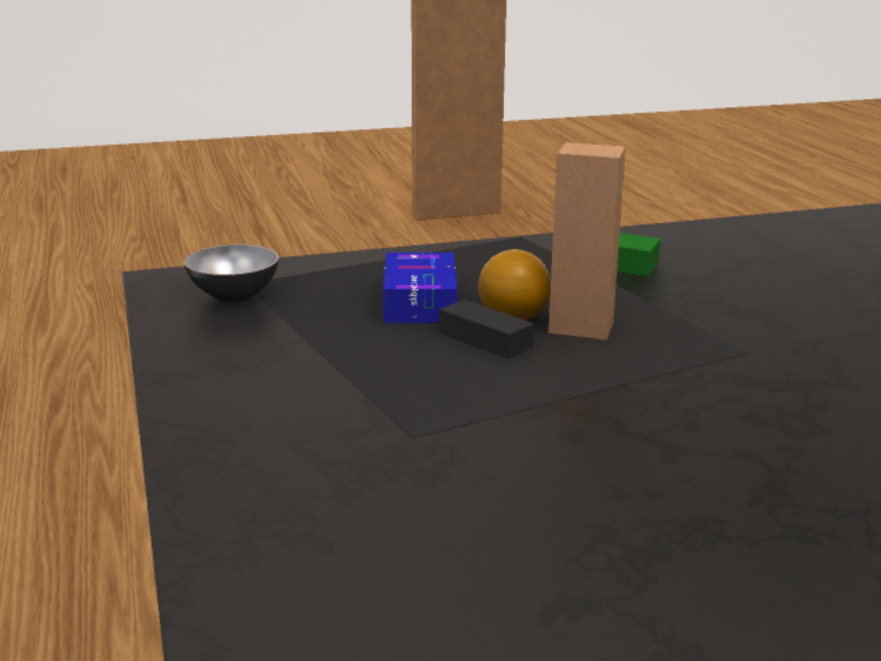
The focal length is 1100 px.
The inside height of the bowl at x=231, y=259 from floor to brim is 34mm.
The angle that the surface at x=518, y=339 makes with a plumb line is 1 degree.
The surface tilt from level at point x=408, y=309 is 90 degrees.
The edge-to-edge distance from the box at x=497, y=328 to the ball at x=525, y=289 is 7mm.
